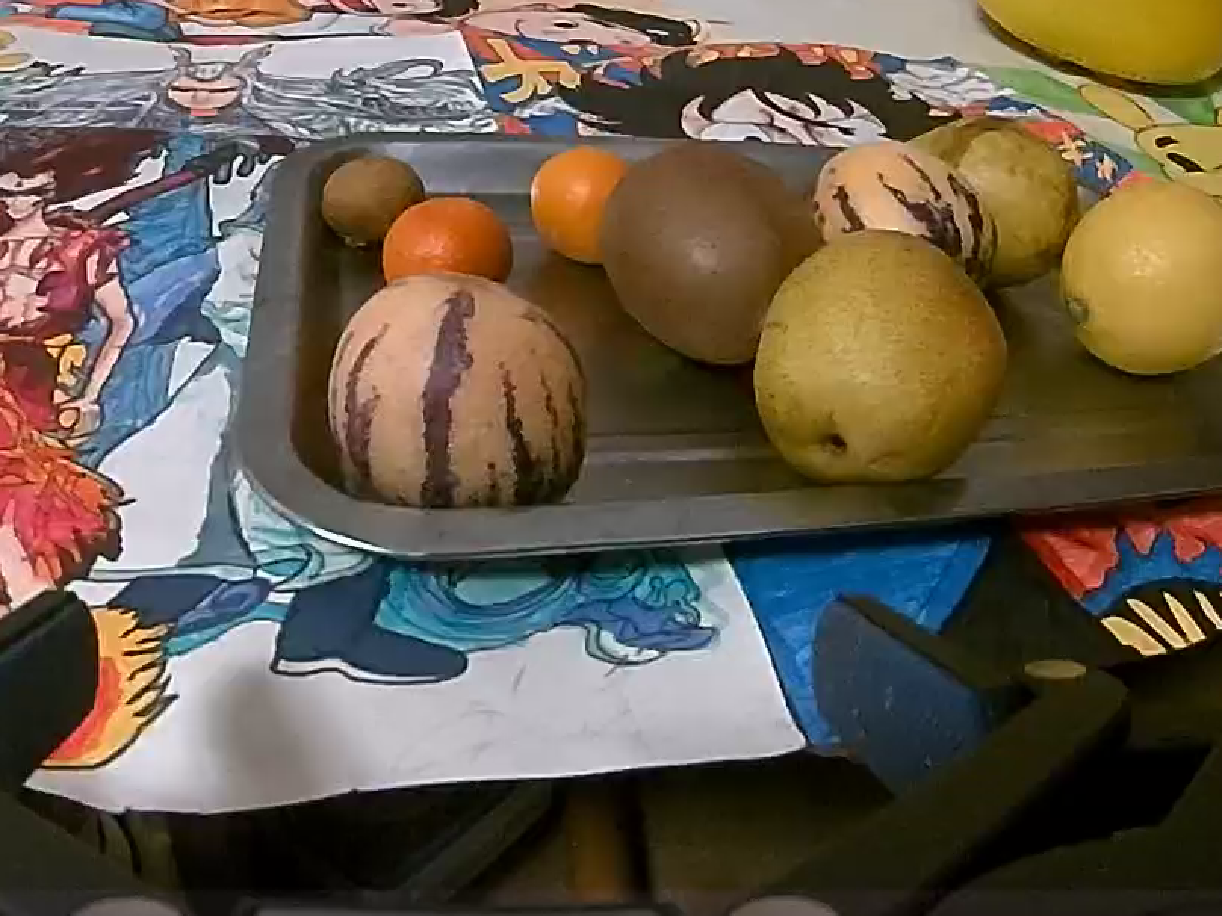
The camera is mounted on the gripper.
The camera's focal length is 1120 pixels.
Reading the image from left to right, which do you come to first, the striped melon-like fruit at pixel 457,398 or the lemon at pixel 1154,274? Answer: the striped melon-like fruit
Cutting the print down the middle and keeping only the right piece, would you still have most of the lemon? Answer: yes
